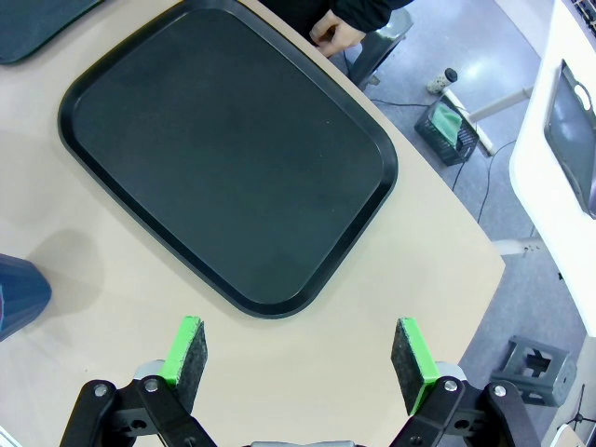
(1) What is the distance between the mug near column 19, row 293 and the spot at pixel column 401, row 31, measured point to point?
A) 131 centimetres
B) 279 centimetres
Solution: A
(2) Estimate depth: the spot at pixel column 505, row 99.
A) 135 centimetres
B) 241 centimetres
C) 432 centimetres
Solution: A
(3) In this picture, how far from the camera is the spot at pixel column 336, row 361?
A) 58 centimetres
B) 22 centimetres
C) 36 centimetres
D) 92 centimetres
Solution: C
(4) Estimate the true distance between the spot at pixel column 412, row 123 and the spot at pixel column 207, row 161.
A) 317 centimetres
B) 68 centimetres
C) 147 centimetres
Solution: C
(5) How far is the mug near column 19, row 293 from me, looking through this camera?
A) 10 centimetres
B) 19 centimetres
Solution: B
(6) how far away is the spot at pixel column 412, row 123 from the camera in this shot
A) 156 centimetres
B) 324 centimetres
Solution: A
